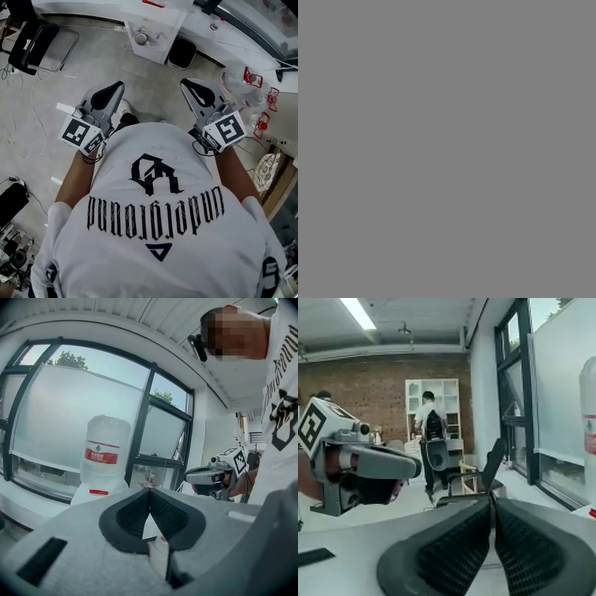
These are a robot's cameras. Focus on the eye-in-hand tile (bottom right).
In this image, is the spot at column 345, row 498 over 10 centimeters away from the camera? Yes
How far into the scene is the spot at column 584, row 397, counting from the camera? 36 centimeters
distance from camera to the spot at column 588, row 330? 75 centimeters
Report the depth value at the spot at column 542, row 415. 157 centimeters
Length of the straight line joining the spot at column 542, row 415 and the spot at column 588, row 330? 93 centimeters
